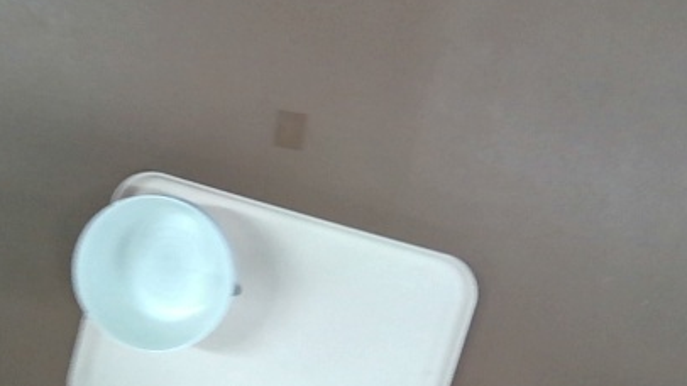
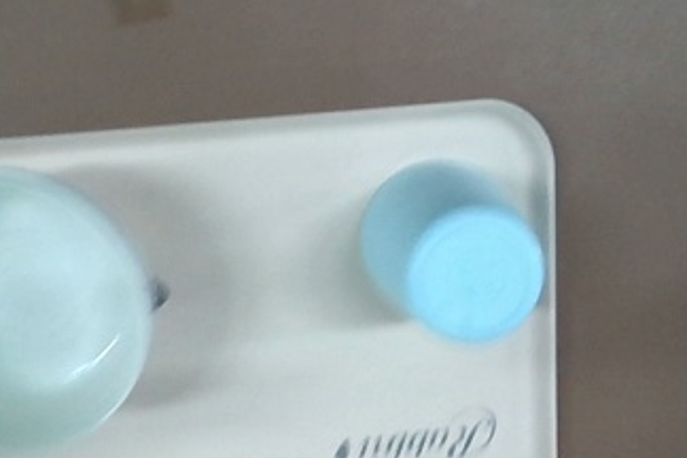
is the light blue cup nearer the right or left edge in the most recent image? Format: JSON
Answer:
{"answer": "right"}
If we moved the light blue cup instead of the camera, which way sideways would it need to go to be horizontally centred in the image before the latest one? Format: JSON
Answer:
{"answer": "right"}
